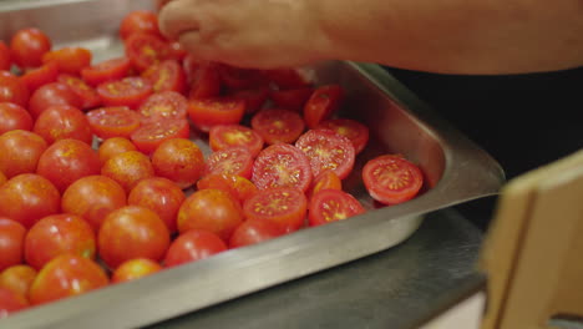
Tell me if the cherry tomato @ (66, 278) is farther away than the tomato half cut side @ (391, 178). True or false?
False

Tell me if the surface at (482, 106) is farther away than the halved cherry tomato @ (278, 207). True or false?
True

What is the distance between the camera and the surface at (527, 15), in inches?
18.2 in

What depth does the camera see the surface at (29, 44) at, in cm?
66.6 cm

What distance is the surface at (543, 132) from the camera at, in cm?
54.7 cm

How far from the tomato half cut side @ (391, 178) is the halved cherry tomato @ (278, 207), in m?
0.080 m

